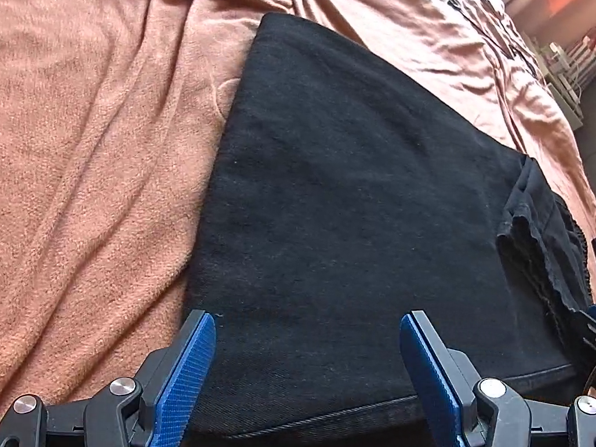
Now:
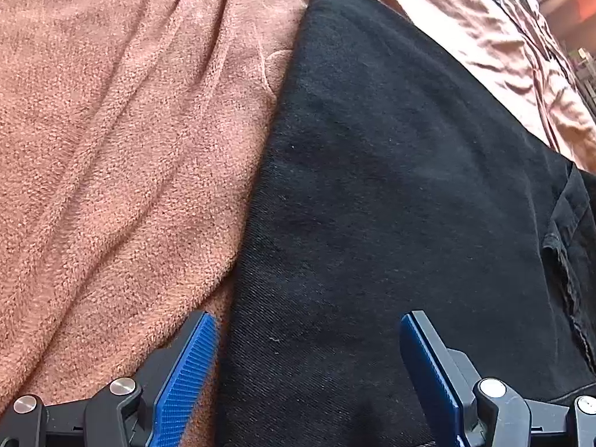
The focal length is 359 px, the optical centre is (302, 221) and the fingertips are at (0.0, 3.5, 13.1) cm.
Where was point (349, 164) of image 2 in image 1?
[288, 173]
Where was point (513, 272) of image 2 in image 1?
[464, 260]
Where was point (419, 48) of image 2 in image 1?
[359, 64]
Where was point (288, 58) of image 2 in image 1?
[236, 86]
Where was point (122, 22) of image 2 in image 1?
[94, 67]
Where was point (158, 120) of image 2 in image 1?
[127, 148]
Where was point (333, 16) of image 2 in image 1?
[275, 44]
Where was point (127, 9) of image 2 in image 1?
[98, 55]
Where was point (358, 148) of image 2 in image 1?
[295, 158]
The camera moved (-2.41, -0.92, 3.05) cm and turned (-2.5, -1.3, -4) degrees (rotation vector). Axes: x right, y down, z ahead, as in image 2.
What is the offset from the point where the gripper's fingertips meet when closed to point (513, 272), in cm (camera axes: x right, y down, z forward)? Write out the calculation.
Same point in image 1: (464, 260)
Lens distortion: too large to triangulate
Depth ≈ 20.3 cm
Right of the camera ≈ 13.8 cm
Down from the camera ≈ 3.3 cm
Offset = (right, down, depth) − fingertips = (13.8, 3.3, 20.3) − (0.0, 3.5, 13.1) = (13.8, -0.2, 7.2) cm
Between the fingers? no
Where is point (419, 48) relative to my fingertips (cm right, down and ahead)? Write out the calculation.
Same point in image 1: (359, 64)
Lens distortion: too large to triangulate
Depth ≈ 22.8 cm
Right of the camera ≈ 8.5 cm
Down from the camera ≈ -12.5 cm
Offset = (right, down, depth) − fingertips = (8.5, -12.5, 22.8) − (0.0, 3.5, 13.1) = (8.5, -16.0, 9.7) cm
Between the fingers? no
